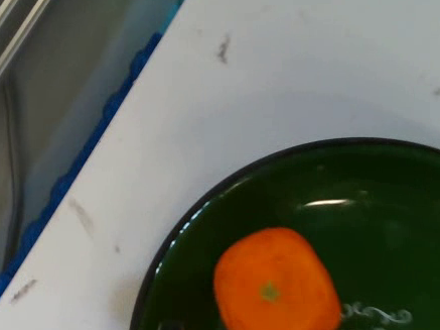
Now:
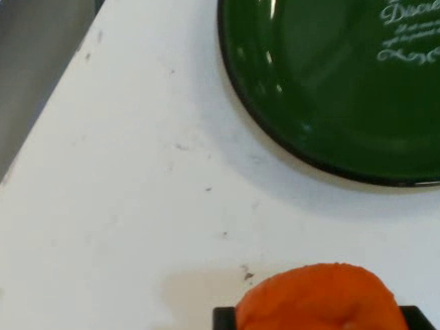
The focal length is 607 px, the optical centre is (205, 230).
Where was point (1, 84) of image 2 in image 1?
out of view
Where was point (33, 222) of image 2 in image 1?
out of view
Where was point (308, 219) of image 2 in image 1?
out of view
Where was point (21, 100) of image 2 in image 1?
out of view
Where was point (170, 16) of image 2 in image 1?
out of view
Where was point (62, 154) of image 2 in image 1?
out of view
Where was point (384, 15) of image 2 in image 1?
out of view
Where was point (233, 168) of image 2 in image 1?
out of view
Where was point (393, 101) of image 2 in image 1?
out of view
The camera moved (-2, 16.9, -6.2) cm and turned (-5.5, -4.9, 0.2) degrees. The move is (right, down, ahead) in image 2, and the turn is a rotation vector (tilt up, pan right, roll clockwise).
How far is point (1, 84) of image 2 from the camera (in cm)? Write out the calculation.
Same point in image 1: out of view, so can't triangulate
Depth by eye ≈ 67.0 cm
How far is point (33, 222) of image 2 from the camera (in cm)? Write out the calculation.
Same point in image 1: out of view, so can't triangulate
Depth by eye ≈ 41.7 cm
